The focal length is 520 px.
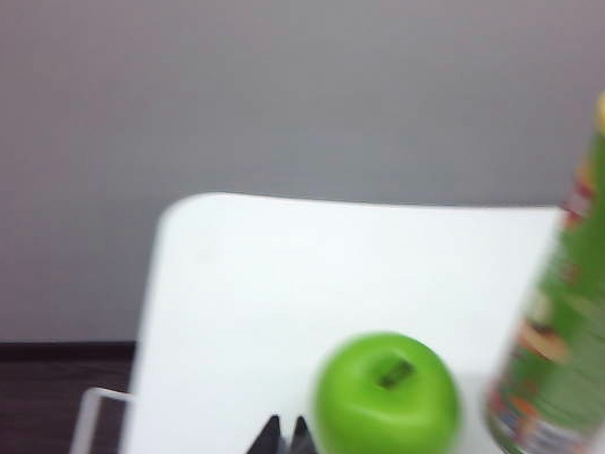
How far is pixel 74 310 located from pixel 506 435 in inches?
38.42

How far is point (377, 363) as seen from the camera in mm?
271

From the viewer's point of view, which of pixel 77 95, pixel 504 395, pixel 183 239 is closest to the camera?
pixel 504 395

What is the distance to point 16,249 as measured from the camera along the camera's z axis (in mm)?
973

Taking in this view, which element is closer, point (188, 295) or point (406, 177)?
point (188, 295)

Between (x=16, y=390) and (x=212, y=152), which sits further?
(x=16, y=390)

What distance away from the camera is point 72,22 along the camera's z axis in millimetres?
720

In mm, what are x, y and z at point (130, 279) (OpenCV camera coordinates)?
(-333, 103, 1038)

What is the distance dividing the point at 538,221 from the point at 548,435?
26.1 centimetres

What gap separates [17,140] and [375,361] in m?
0.76

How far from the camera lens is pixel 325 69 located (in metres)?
0.78

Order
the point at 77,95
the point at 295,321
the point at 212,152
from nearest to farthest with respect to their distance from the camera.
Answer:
1. the point at 295,321
2. the point at 77,95
3. the point at 212,152

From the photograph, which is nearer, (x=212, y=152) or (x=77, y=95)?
(x=77, y=95)

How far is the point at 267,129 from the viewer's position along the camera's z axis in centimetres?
84.0

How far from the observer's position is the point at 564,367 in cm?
24.9

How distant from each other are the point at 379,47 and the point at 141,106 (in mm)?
368

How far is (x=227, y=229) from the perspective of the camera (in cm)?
45.8

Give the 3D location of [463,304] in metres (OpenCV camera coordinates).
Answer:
(0.126, 0.061, 0.399)

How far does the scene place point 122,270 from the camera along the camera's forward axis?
40.19 inches

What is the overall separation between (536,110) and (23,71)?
783 millimetres

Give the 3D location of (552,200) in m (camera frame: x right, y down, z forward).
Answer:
(0.476, -0.050, 0.962)

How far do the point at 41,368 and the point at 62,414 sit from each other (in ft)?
0.44

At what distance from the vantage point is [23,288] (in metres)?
1.04
